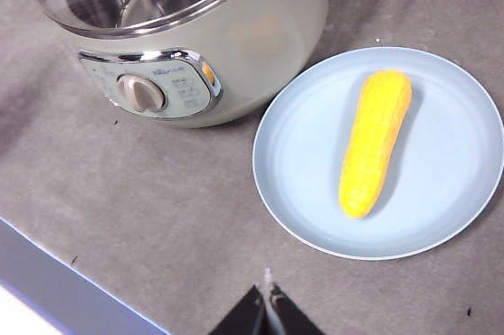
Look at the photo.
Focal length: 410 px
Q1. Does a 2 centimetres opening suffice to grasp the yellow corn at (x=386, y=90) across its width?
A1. no

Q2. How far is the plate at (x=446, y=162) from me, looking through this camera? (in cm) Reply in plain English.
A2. Looks like 33.4 centimetres.

